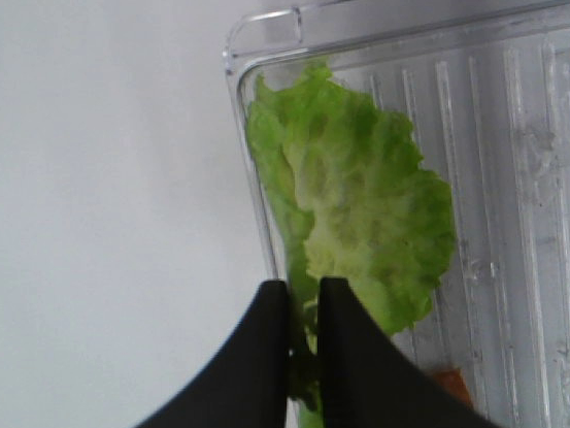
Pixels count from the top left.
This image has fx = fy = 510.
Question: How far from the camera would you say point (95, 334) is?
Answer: 0.211 m

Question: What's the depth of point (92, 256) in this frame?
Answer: 0.202 m

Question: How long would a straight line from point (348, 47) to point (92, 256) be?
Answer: 0.125 m

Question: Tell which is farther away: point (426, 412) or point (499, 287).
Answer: point (499, 287)

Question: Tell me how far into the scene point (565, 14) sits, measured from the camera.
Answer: 0.158 m

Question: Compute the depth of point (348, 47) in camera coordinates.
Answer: 0.169 m

